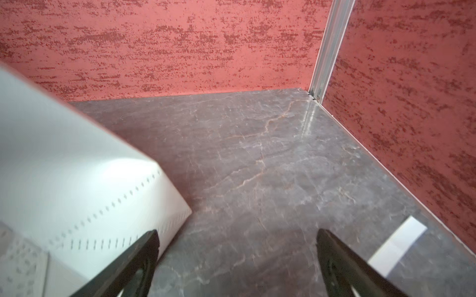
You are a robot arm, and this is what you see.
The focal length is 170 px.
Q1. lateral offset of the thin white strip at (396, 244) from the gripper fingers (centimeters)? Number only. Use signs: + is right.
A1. 16.8

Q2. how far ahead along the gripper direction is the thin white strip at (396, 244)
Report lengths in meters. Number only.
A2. 0.051

